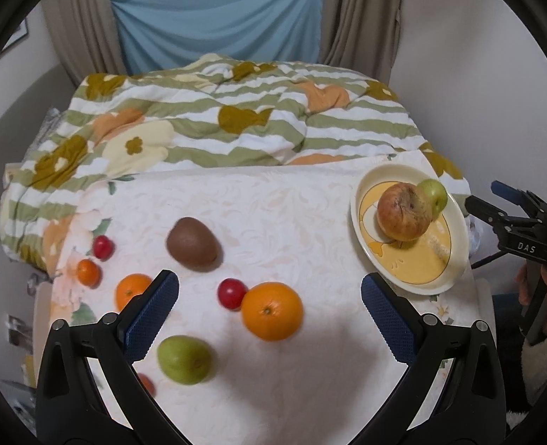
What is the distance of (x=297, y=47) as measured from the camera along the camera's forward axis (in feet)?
3.481

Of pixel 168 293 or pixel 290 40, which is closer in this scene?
pixel 168 293

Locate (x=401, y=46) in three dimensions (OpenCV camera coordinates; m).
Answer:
(0.724, -0.967, 0.741)

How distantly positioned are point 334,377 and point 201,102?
2.748 ft

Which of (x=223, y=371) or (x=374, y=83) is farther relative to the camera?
(x=374, y=83)

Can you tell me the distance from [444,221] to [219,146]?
595mm

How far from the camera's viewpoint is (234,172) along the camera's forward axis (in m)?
0.318

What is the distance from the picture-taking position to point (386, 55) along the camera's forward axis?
2.799ft

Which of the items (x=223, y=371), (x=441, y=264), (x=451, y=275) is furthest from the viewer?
(x=441, y=264)

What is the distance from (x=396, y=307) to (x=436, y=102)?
3.537ft

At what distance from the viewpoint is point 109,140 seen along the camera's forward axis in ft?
1.914

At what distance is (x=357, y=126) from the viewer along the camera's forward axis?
0.678 meters

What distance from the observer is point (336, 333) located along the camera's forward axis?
0.207m

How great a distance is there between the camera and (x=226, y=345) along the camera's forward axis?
0.656 ft

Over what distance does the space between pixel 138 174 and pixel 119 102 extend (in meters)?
0.616

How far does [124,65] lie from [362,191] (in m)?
1.635

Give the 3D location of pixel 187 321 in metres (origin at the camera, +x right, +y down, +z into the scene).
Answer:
(-0.094, 0.111, 0.211)

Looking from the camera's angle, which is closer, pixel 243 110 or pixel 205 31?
pixel 243 110

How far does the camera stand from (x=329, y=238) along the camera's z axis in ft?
0.863

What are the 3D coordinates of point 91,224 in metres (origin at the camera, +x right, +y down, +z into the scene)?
(-0.299, 0.008, 0.263)

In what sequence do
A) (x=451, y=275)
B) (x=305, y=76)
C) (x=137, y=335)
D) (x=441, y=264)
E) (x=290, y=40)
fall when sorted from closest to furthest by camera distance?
(x=137, y=335) < (x=451, y=275) < (x=441, y=264) < (x=305, y=76) < (x=290, y=40)

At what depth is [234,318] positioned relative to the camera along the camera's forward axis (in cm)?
21.5

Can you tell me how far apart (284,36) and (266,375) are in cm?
155.0
